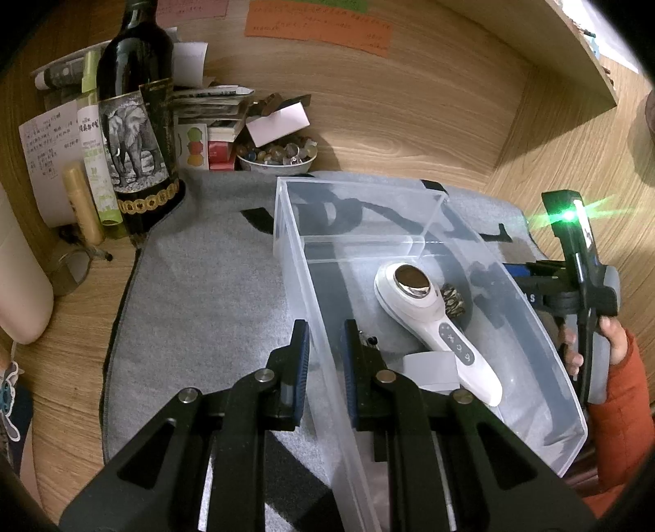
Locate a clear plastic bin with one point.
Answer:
(295,262)

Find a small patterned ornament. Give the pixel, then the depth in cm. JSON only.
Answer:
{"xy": [452, 301], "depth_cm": 18.9}

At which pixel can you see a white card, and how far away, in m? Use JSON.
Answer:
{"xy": [430, 368], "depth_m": 0.136}

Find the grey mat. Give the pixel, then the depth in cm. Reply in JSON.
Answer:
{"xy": [197, 295], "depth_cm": 17.9}

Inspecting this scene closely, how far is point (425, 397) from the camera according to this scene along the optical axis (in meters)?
0.069

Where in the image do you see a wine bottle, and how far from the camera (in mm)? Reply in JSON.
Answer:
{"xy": [137, 135], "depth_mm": 131}

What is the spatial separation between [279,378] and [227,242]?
17.3cm

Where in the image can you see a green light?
(569, 215)

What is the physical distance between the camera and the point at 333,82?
292 mm

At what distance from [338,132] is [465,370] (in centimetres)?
35.8

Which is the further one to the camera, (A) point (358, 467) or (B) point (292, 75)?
(B) point (292, 75)

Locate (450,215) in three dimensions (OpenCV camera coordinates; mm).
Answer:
(114, -46, 211)

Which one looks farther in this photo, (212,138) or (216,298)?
(212,138)

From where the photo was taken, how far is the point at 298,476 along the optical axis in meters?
0.107

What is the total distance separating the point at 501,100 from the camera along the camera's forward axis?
1.062ft

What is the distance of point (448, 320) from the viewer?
17.3 cm

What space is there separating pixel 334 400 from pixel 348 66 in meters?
0.387

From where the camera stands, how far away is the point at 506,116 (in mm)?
349

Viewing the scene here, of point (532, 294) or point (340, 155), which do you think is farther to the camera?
point (340, 155)

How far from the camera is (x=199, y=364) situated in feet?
0.468

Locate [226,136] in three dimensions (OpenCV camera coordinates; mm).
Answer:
(-109, -137, 229)

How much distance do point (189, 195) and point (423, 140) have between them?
381 millimetres

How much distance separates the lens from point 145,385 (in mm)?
120
